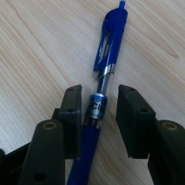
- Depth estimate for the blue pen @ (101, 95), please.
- 105 mm
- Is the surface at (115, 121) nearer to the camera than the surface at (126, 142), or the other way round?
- the surface at (126, 142)
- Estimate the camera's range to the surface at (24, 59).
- 117 mm
